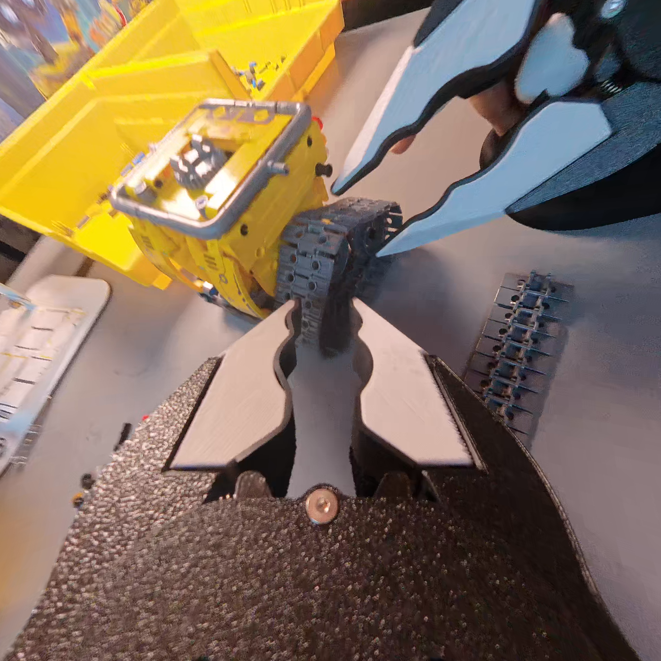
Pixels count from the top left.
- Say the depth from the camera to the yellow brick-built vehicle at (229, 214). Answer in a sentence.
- The distance from the camera to the yellow brick-built vehicle at (229, 214) is 5.0 in.
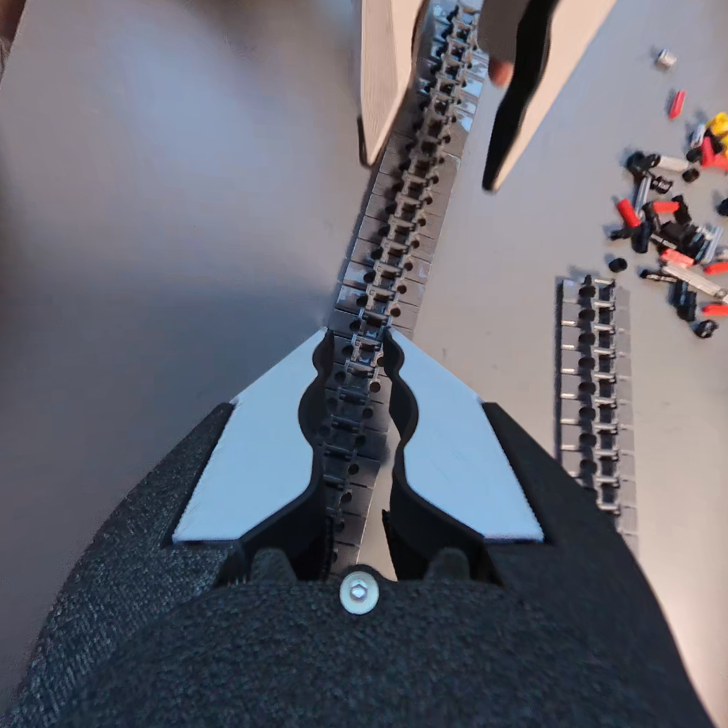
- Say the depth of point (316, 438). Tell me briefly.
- The distance from the camera to point (316, 438) is 5.9 in.
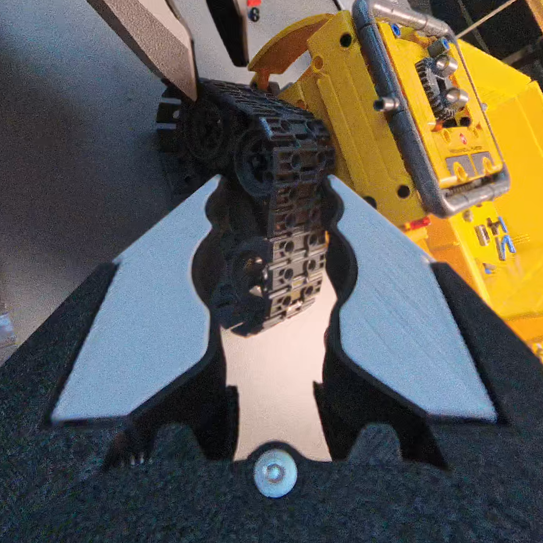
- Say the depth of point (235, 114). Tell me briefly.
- The distance from the camera to point (235, 114) is 6.0 in.
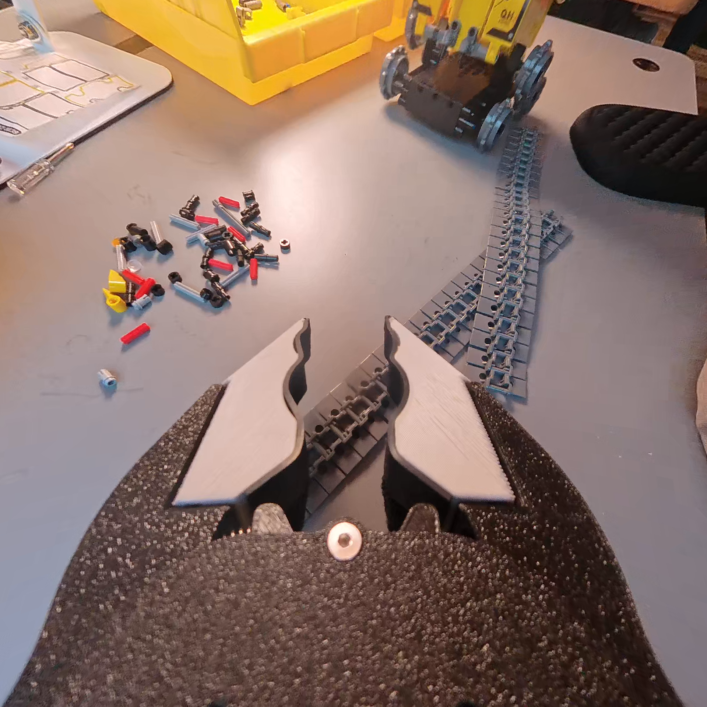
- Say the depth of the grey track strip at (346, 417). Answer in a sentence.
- The distance from the camera to the grey track strip at (346, 417) is 6.4 in.
